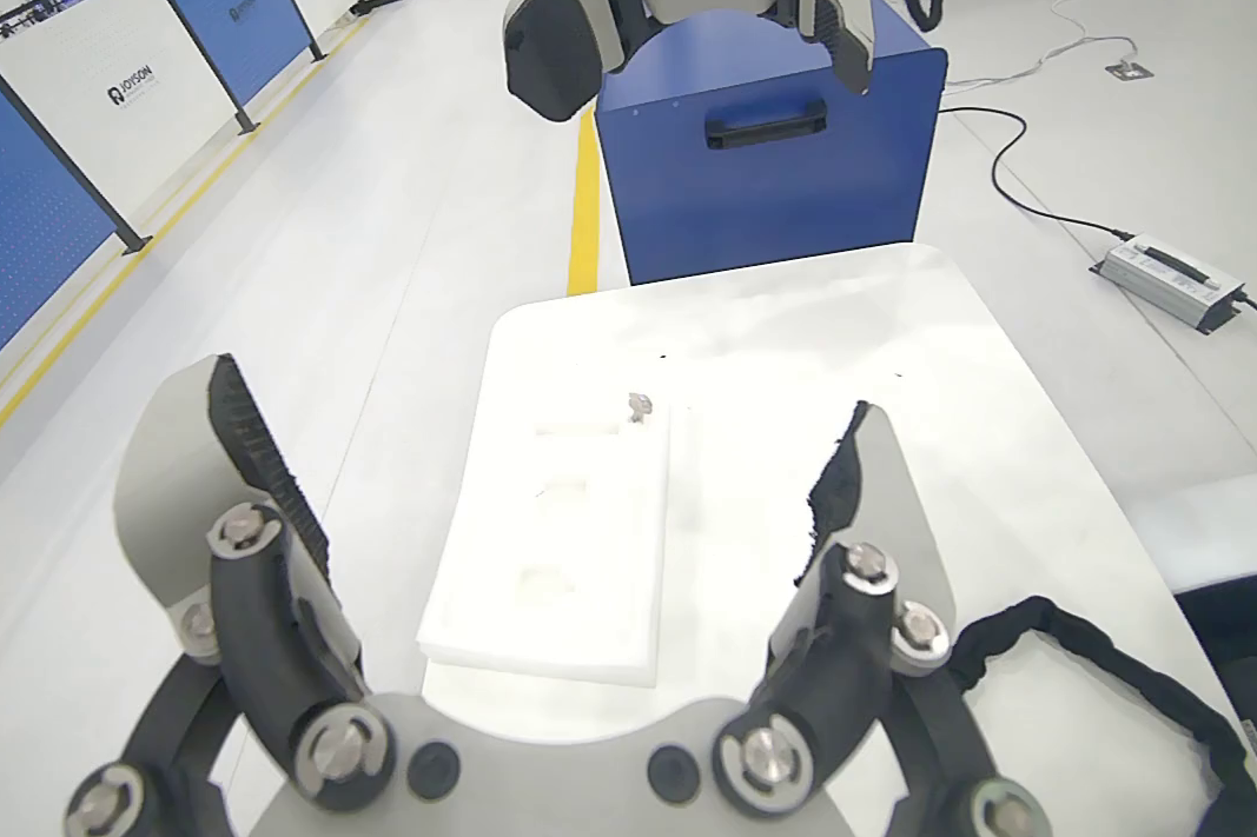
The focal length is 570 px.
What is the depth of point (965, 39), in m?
2.27
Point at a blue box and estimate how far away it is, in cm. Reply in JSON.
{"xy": [702, 199], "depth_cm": 76.4}
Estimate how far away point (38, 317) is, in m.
2.53
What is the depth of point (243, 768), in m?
1.08
